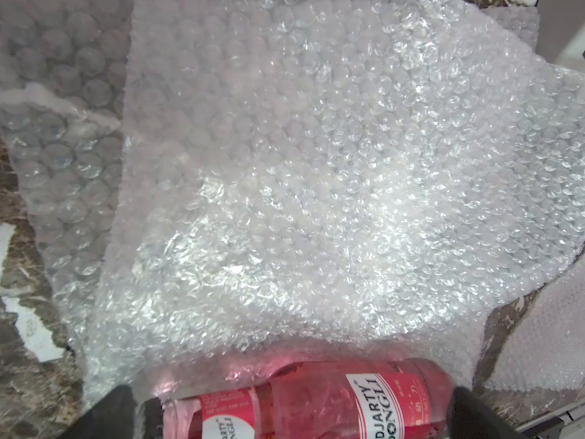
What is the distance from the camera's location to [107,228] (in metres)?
0.14

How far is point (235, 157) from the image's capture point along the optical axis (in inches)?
6.23

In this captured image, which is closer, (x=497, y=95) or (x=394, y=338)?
(x=497, y=95)

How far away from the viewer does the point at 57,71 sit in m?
0.12

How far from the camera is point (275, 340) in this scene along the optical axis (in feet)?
0.66

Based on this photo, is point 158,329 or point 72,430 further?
point 158,329

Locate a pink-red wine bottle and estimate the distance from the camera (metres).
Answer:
(288, 423), 0.162 metres

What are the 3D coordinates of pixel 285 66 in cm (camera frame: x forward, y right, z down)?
(15.8, -0.4, -7.0)

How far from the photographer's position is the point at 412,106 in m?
0.20

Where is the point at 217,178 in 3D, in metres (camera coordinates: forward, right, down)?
(0.157, -0.037, -0.019)

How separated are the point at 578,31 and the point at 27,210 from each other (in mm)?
321

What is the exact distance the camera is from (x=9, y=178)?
121mm

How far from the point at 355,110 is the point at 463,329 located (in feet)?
0.74

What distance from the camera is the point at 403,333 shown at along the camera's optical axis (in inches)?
10.09

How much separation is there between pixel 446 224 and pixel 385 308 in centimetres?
7.4

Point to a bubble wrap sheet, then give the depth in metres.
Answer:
[338, 157], 0.185 metres

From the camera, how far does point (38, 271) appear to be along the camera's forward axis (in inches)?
5.25

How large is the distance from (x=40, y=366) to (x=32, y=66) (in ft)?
0.39
